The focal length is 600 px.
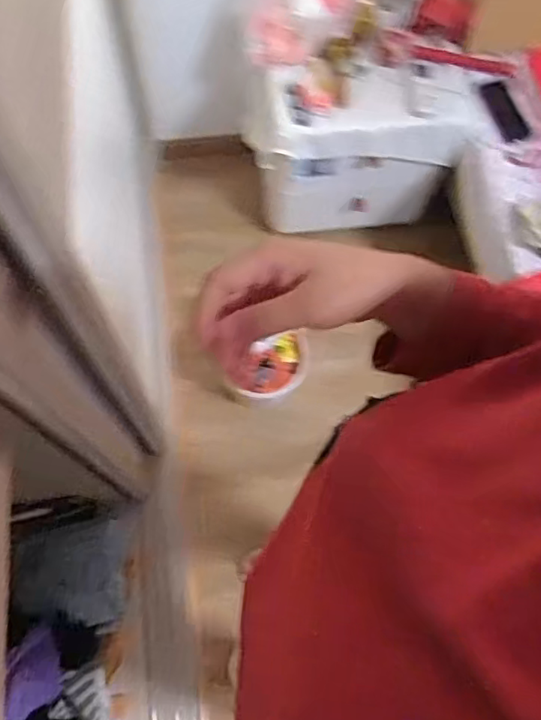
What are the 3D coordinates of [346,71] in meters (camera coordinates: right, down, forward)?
(0.166, -0.631, 1.269)

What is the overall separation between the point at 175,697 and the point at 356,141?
1.144 m

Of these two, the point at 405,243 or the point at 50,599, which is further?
the point at 405,243

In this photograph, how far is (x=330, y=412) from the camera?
1415 millimetres

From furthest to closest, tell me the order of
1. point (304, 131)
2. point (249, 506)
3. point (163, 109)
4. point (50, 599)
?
point (163, 109) > point (249, 506) > point (304, 131) > point (50, 599)

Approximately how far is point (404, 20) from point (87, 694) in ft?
4.800

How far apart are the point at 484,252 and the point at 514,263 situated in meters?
0.061

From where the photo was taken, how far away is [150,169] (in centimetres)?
175.4

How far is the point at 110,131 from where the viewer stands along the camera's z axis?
5.247 feet

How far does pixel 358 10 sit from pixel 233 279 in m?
1.134

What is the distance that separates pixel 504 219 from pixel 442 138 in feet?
0.770

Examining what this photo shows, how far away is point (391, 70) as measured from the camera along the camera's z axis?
1278 millimetres

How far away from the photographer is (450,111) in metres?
1.245

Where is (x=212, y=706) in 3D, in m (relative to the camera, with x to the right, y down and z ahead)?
(-0.109, 0.649, 1.194)

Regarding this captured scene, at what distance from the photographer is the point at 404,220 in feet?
5.084

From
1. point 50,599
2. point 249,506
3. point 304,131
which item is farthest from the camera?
point 249,506

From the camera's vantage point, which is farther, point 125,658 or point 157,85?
point 157,85

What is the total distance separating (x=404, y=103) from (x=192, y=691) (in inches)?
49.21

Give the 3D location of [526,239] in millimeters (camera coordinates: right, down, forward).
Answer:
(507, -241, 1181)

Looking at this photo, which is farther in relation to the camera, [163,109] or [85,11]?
[163,109]

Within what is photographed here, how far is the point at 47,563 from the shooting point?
1.128 meters

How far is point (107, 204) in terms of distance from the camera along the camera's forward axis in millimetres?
1806

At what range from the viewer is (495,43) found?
1.429 m
